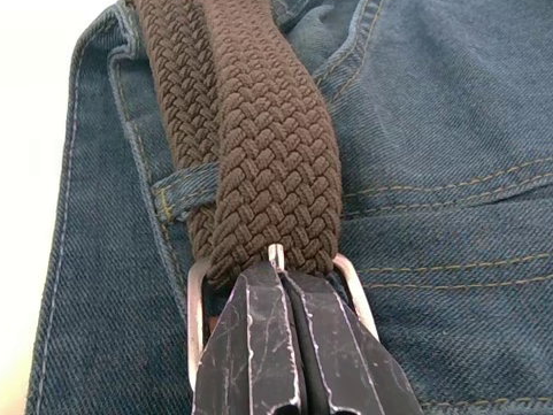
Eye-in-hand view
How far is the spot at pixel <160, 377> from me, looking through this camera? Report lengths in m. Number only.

0.100

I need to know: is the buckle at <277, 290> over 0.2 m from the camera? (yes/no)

No

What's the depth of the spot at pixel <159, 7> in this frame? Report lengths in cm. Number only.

15.7

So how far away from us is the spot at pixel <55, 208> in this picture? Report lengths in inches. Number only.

5.3

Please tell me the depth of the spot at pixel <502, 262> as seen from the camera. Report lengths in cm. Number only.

11.8

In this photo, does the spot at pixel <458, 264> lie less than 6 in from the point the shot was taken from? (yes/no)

Yes

